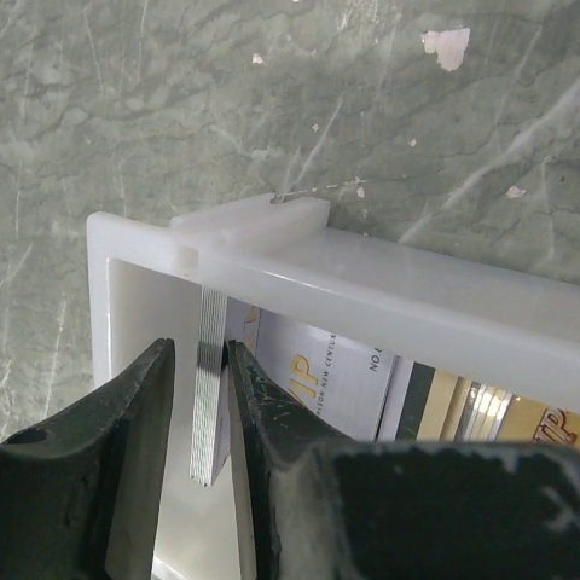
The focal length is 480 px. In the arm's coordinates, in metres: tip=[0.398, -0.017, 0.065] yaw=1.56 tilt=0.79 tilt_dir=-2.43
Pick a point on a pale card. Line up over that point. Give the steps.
Pale card: pixel (318, 376)
Where the gripper would land: (223, 352)
Gap right in the image ≈ 0.019 m
Gap up in the image ≈ -0.017 m
Image right, in the arm's axes = (cos(yaw), sin(yaw)) = (cos(1.56), sin(1.56)) = (0.011, 1.000)
Image up, in the arm's axes = (-sin(yaw), cos(yaw)) = (-1.000, 0.011)
Move = gap right × image right + gap up × image up = 0.019 × (0.011, 1.000) + (-0.017) × (-1.000, 0.011) = (0.017, 0.019) m
Target = tip + move = (0.398, -0.017) + (0.017, 0.019) = (0.415, 0.002) m
Length of the move = √(0.017² + 0.019²) = 0.025 m
Lined up before moving (within 0.02 m)? 0.025 ≥ 0.02, so no
